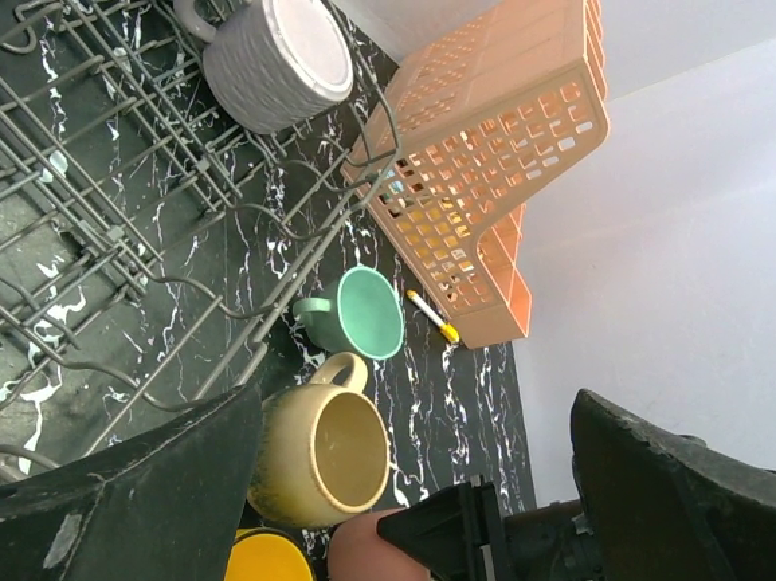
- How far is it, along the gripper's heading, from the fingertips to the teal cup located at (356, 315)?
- I'd say 257 millimetres.
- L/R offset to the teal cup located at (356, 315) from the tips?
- Looks like 62 millimetres to the left.
